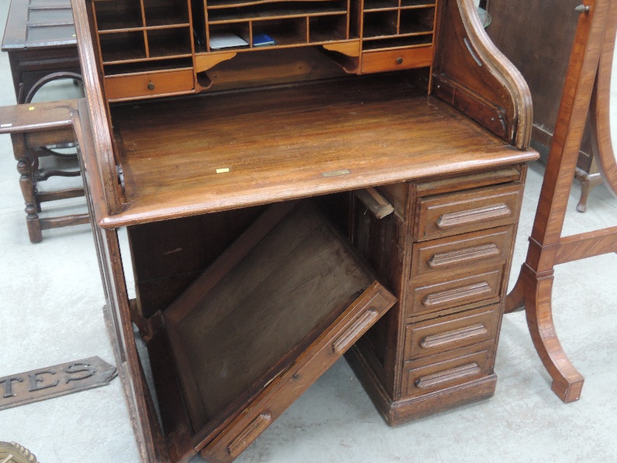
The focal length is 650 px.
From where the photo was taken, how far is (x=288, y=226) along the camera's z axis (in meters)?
2.37

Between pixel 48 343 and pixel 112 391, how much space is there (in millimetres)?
394

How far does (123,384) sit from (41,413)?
0.86ft

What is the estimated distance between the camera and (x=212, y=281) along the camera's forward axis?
2448 mm

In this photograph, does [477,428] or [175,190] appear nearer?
[175,190]

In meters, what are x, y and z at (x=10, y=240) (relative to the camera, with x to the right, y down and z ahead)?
(-1.40, 0.04, 3.10)

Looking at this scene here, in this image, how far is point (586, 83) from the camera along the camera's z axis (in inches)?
72.6

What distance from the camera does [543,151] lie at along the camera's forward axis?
403cm

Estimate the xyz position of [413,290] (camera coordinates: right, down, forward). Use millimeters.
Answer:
(304, 171, 1877)

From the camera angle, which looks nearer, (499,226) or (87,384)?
(499,226)

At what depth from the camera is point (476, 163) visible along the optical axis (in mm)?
1687

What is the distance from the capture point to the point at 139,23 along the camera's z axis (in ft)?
5.96

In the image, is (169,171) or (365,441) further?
(365,441)

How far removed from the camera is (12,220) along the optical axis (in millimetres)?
3266

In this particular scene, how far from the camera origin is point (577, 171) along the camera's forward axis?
3.30 metres

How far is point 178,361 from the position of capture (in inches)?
88.3

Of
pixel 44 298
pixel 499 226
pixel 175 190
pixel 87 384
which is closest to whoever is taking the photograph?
pixel 175 190

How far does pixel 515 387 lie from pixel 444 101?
3.28ft

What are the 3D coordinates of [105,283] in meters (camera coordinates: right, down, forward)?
(-0.65, 0.17, 2.13)

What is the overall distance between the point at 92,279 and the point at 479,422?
1703mm

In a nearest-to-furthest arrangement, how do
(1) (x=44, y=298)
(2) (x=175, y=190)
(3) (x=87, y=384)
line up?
(2) (x=175, y=190) < (3) (x=87, y=384) < (1) (x=44, y=298)

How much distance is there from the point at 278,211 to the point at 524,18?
1.87 metres

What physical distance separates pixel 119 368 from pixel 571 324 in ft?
5.56
